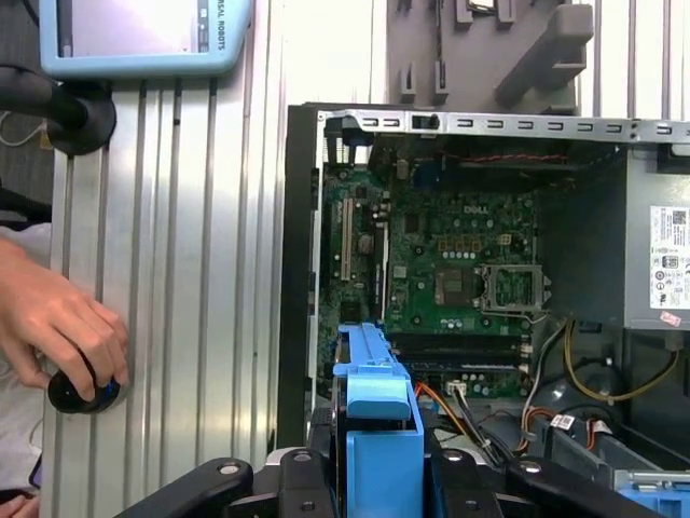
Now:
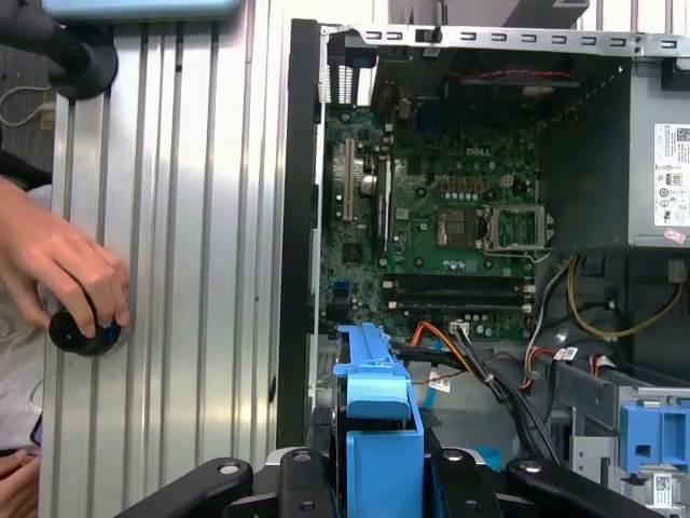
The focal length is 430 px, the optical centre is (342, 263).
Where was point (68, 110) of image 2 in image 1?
[67, 164]
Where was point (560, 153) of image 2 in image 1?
[557, 215]
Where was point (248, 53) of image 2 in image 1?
[246, 107]
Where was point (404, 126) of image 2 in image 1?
[402, 184]
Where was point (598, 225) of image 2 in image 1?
[595, 299]
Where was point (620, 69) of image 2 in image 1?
[617, 149]
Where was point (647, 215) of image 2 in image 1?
[643, 298]
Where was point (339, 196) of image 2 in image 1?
[336, 256]
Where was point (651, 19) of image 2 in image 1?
[648, 74]
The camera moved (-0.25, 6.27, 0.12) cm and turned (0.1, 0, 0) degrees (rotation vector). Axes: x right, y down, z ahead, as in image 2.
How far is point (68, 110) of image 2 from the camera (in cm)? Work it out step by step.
In image 1: (67, 164)
Lens distortion: small
Corrected for the turn = (67, 164) rotated by (-0.1, 0, 0) degrees = (67, 165)
Disparity in y = 165 - 110 = 55 px
Pixels from centre = 165 - 263 = -98 px
Depth = (focal length * move down - pixels from centre * move ahead) / disparity = (430 * 6.27 - (-98) * 0.12) / 55 = (2696.1 - (-11.76)) / 55 = 2707.86 / 55 = 49.2 cm
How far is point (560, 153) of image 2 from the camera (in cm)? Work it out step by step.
In image 1: (557, 215)
Lens distortion: small
Corrected for the turn = (557, 215) rotated by (-0.1, 0, 0) degrees = (557, 216)
Disparity in y = 216 - 153 = 63 px
Pixels from centre = 216 - 263 = -47 px
Depth = (focal length * move down - pixels from centre * move ahead) / disparity = (430 * 6.27 - (-47) * 0.12) / 63 = (2696.1 - (-5.64)) / 63 = 2701.74 / 63 = 42.9 cm
